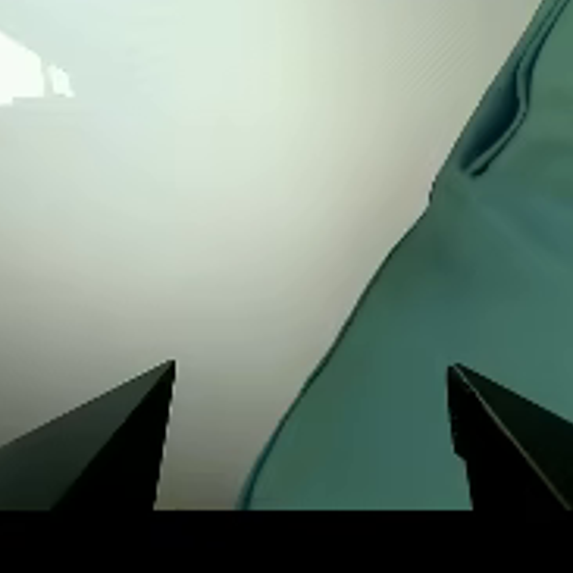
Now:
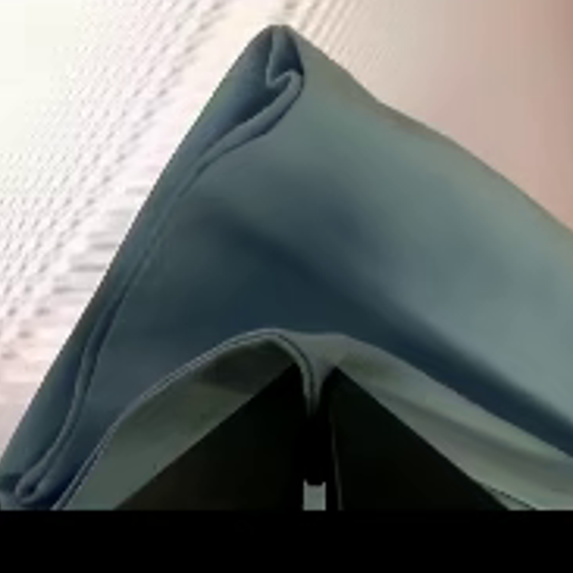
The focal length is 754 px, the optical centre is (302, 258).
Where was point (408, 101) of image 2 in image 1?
out of view
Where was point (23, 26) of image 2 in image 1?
out of view
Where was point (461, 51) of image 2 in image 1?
out of view
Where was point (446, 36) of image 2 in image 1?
out of view
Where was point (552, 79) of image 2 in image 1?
out of view
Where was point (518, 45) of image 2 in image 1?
out of view
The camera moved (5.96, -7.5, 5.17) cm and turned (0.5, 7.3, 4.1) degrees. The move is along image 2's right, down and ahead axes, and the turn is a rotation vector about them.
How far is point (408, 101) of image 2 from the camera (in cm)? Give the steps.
Match in image 1: out of view, so can't triangulate
Depth by eye ~ 24.8 cm
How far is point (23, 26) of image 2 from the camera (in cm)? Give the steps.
Match in image 1: out of view, so can't triangulate
Depth by eye ~ 19.4 cm
